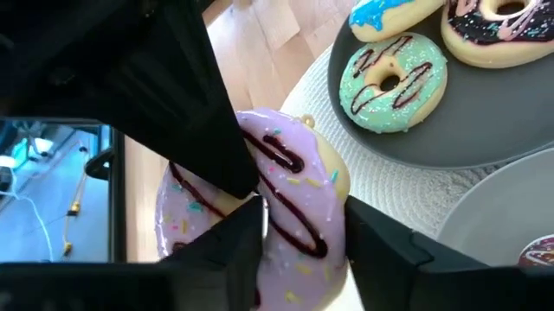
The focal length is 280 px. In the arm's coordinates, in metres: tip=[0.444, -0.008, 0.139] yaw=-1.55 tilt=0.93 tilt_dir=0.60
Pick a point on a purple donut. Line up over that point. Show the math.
Purple donut: pixel (286, 207)
Spot straight below the gripper: (305, 207)
Offset right in the picture ≈ 0.002 m
Offset up in the picture ≈ -0.003 m
Picture right, in the arm's axes = (cos(yaw), sin(yaw)) = (cos(-1.55), sin(-1.55)) = (0.021, -1.000)
Picture up, in the arm's axes = (-sin(yaw), cos(yaw)) = (1.000, 0.021)
Move = offset right × picture right + offset up × picture up = 0.002 × (0.021, -1.000) + (-0.003) × (1.000, 0.021) = (-0.003, -0.002) m
Goal = tip + move = (0.444, -0.008) + (-0.003, -0.002) = (0.441, -0.010) m
Distance to move = √((-0.003)² + (-0.002)²) = 0.004 m
Lined up already (within 0.02 m)? 0.004 < 0.02, so yes
